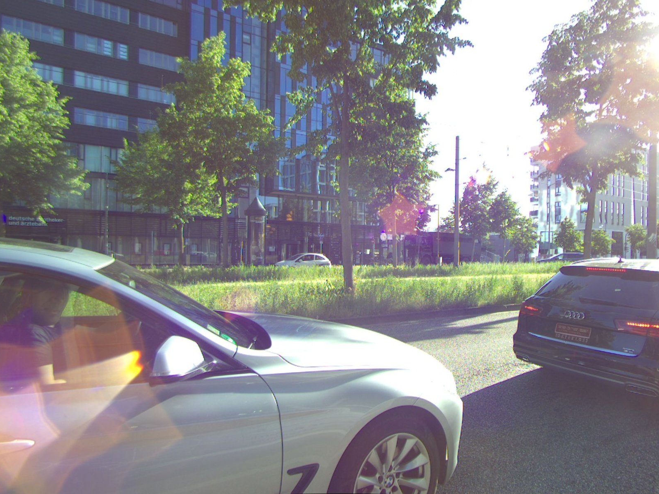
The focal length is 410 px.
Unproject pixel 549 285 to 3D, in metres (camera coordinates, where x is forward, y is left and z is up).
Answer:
(4.57, -2.52, -0.43)

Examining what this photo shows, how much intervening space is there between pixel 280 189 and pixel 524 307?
42.8 metres

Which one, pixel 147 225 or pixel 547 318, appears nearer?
pixel 547 318

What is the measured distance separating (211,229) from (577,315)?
43002mm

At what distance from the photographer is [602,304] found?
4.00 m

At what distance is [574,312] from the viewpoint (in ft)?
13.0

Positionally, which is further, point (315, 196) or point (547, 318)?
point (315, 196)

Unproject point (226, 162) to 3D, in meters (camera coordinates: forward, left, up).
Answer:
(18.48, 4.65, 3.67)

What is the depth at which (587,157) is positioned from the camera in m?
12.8

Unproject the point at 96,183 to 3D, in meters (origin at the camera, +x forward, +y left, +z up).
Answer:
(38.92, 21.87, 5.78)

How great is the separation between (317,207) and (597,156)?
43.4 metres

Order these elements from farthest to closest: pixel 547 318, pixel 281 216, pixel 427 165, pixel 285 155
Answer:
pixel 281 216 > pixel 427 165 > pixel 285 155 > pixel 547 318

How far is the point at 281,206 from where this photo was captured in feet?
190

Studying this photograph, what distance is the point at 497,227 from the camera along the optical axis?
27.7 meters

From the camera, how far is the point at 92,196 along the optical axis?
38.7 metres

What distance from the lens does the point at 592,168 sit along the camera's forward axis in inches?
561

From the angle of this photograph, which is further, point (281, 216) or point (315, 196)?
point (281, 216)

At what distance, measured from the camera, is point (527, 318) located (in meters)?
4.63

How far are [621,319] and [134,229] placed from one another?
42454 millimetres

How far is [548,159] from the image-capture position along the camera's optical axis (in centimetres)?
1434

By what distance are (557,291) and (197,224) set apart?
42.1 m

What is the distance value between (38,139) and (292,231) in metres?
27.2

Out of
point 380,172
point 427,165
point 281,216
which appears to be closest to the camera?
point 380,172
